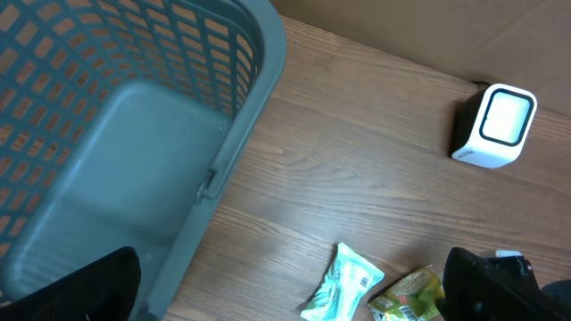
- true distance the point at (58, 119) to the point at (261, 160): 29.6 cm.
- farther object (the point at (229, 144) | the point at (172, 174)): The point at (172, 174).
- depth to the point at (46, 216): 43.8 cm.
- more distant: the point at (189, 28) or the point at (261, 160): The point at (261, 160).
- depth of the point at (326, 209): 48.8 cm.
